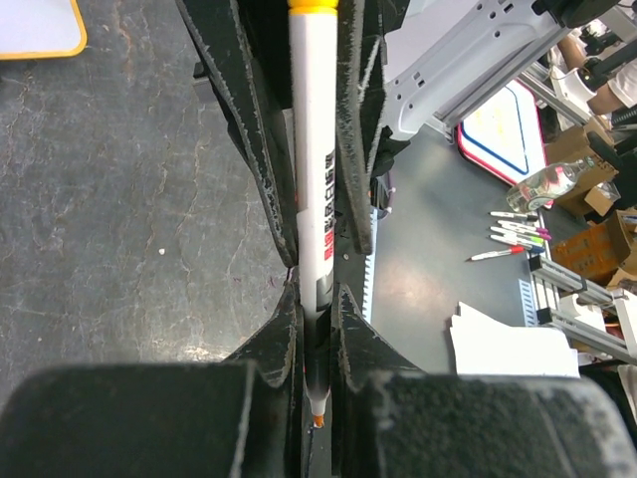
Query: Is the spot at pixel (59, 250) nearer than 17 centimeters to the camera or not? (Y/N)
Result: N
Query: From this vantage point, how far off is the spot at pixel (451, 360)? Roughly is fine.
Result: 58 centimeters
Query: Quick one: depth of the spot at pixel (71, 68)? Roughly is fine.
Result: 46 centimeters
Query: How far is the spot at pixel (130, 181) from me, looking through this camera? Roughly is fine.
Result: 44 centimeters
